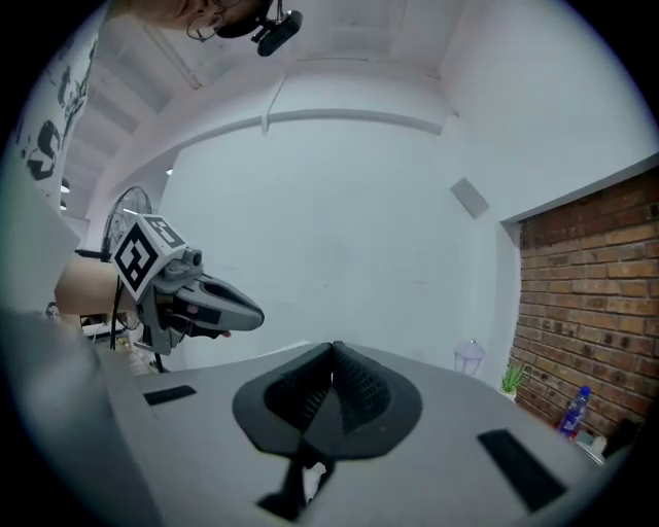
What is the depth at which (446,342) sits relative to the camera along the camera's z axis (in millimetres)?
793

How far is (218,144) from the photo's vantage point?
1025 millimetres

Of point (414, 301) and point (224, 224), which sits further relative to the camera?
point (224, 224)

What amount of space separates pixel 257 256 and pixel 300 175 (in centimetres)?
59.5

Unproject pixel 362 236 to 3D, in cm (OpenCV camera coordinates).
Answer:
(18.4, -16.2, 87.5)

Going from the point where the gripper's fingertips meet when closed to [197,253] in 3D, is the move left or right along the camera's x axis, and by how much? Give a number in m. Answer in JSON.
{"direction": "left", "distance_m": 0.184}

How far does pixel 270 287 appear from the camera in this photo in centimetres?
89.2

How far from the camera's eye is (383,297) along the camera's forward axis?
2.763ft

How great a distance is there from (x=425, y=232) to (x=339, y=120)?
1.053m

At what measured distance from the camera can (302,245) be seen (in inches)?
35.28

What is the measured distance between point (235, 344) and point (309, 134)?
5.192 ft

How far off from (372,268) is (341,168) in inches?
26.39

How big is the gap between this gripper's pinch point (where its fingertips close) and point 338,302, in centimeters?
76.9

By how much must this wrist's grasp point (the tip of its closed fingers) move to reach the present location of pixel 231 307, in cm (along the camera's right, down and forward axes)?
(-10.7, -0.4, 5.0)

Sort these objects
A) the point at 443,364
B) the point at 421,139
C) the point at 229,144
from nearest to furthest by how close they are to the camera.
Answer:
the point at 443,364, the point at 421,139, the point at 229,144

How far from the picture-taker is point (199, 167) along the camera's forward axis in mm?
1024

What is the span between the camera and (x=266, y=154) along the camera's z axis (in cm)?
96.8

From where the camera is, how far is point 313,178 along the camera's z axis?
36.33 inches

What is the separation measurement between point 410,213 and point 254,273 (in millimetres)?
1026

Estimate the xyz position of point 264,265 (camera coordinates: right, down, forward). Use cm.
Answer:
(-40.9, 0.5, 90.6)

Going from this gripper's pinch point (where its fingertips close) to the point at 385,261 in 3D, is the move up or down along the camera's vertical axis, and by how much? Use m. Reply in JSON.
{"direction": "up", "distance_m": 0.066}

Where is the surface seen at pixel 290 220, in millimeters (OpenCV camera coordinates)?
(-245, -266, 913)

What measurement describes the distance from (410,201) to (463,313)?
0.802 meters

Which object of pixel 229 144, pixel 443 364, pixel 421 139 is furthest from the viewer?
pixel 229 144

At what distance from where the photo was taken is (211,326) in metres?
0.141

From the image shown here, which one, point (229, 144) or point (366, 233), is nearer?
point (366, 233)
